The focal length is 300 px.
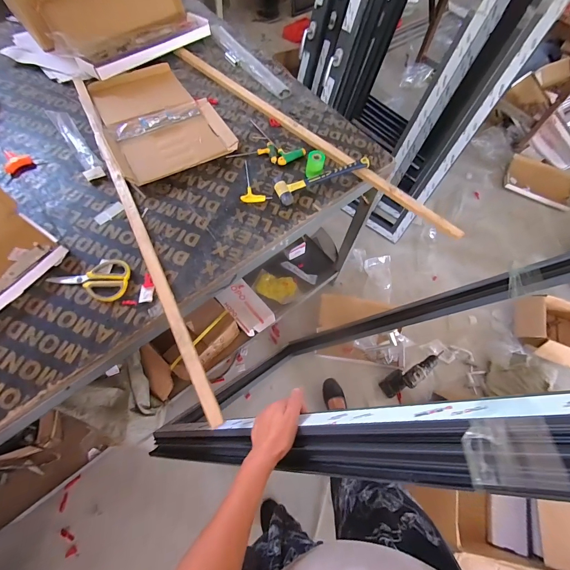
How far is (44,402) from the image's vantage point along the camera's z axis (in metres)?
0.571

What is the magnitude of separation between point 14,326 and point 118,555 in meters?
1.095

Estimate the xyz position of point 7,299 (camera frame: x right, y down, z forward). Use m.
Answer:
(-0.553, 0.028, 0.607)

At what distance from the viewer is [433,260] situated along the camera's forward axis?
5.818 feet

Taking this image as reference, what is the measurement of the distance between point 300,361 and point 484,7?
156.8 cm

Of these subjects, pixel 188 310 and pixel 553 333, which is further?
pixel 553 333

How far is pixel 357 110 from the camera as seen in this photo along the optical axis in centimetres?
204.4

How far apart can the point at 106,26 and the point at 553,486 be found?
1.486 meters

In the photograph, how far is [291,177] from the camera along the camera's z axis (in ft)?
2.633

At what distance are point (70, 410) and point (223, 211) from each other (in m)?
0.933

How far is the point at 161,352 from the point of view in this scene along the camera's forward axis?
1.153 m

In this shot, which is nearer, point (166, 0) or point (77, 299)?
point (77, 299)

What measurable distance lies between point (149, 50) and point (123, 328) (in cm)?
92.8

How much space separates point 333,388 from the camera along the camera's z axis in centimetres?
128.9

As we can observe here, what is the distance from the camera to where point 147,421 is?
110.5 centimetres

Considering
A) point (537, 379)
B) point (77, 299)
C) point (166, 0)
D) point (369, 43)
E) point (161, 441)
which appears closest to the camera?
point (77, 299)

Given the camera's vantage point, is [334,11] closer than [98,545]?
No

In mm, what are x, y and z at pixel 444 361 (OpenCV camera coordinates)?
(773, 371, 1474)

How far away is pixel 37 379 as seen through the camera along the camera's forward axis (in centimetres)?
56.1

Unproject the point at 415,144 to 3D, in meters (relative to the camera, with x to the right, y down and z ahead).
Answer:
(0.692, -0.744, 1.607)

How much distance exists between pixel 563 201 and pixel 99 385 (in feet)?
9.690

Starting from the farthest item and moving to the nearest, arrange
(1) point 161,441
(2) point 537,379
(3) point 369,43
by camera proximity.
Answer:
(3) point 369,43
(2) point 537,379
(1) point 161,441

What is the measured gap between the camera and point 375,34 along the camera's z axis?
159.0 centimetres
